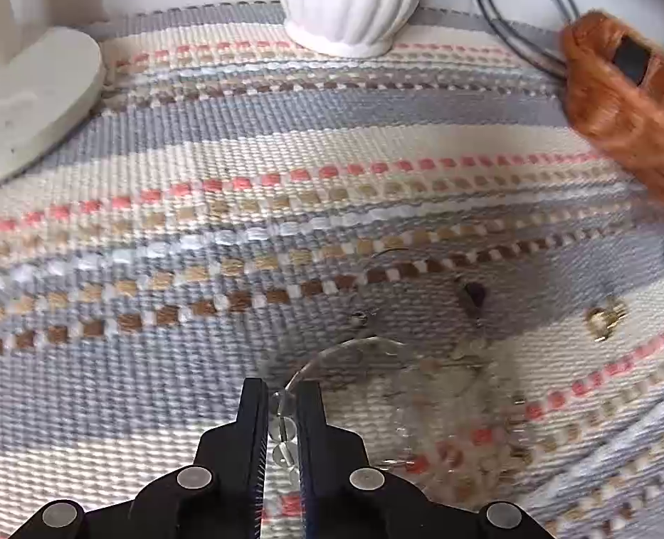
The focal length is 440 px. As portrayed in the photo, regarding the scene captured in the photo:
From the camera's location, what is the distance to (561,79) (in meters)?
0.318

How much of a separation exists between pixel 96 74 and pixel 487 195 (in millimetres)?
208

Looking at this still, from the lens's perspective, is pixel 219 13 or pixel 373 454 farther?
pixel 219 13

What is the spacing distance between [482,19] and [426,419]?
37.7 cm

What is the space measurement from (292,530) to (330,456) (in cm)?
4.0

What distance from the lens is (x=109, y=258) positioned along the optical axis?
0.480 ft

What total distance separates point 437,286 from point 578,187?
0.135m

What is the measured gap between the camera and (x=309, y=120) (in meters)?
0.212

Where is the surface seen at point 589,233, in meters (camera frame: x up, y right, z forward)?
(0.019, 0.140, 0.208)

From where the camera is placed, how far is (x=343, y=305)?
15.5cm

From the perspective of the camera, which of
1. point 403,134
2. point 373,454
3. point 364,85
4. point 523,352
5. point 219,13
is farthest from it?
point 219,13

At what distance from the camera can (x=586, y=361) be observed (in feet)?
0.526

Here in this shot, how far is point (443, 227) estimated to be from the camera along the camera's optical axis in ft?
0.615

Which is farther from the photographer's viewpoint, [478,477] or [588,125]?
[588,125]

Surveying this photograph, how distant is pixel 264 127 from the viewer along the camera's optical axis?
0.204m

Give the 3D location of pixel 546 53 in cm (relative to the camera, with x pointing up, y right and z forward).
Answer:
(20.4, 21.0, 34.8)

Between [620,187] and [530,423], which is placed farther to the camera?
[620,187]

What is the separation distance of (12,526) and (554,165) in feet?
1.004

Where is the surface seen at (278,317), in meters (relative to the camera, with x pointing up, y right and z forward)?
(-0.016, -0.018, 0.147)

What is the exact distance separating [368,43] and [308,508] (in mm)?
262

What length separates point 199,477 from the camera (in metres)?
0.074

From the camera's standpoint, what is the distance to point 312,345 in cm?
14.4

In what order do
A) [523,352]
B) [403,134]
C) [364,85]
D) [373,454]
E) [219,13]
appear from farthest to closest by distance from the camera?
1. [219,13]
2. [364,85]
3. [403,134]
4. [523,352]
5. [373,454]
